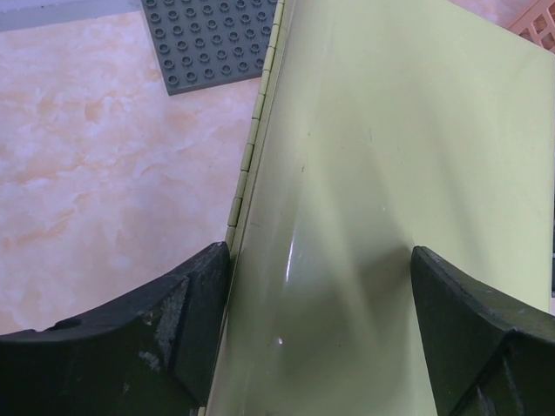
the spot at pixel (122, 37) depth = 36.2 cm
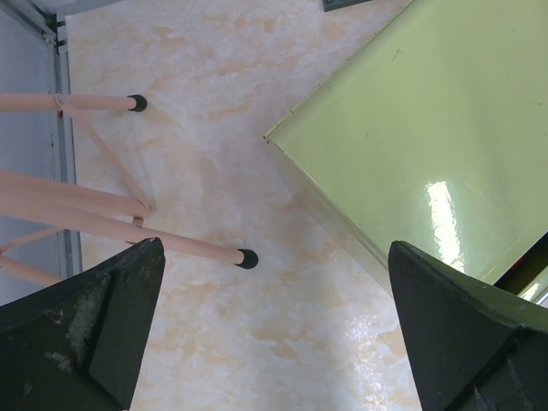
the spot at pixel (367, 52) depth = 22.7 cm
